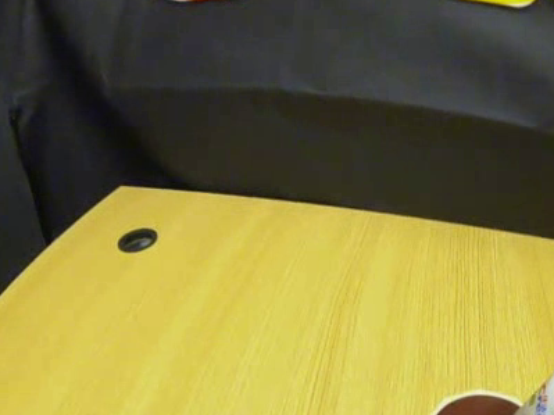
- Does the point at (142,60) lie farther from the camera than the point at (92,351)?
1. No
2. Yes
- 2.
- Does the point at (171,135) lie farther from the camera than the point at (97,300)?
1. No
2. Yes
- 2.
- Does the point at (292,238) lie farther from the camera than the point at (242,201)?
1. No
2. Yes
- 1.
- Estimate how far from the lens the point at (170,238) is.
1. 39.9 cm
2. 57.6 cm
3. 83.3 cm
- 2.
